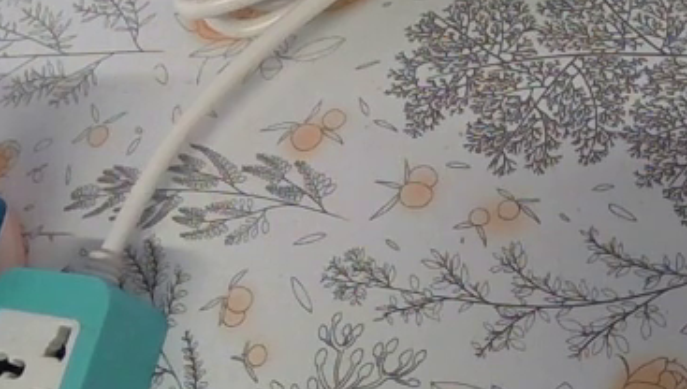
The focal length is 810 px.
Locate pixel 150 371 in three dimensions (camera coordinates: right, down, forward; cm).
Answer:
(-6.1, 5.6, 25.6)

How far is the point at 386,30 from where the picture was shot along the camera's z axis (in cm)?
28.7

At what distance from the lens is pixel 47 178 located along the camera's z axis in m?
0.31

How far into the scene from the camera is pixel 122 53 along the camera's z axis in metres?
0.33

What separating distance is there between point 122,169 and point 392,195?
0.353ft

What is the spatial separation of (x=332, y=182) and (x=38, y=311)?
0.10 m

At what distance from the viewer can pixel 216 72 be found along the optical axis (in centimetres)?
30.7

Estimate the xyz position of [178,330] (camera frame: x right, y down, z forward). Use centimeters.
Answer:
(-5.3, 4.4, 26.3)

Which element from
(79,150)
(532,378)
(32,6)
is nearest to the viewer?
(532,378)

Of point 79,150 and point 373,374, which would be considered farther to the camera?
point 79,150

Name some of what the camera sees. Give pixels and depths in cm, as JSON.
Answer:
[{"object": "white universal socket", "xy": [25, 363], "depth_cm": 24.0}]

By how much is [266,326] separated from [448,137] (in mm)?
83

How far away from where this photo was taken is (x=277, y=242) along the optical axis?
264 mm

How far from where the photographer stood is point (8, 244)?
27.1 cm

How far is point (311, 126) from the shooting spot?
280mm

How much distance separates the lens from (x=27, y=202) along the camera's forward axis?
0.31 meters

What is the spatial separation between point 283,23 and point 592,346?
0.487 feet

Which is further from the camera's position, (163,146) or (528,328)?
(163,146)
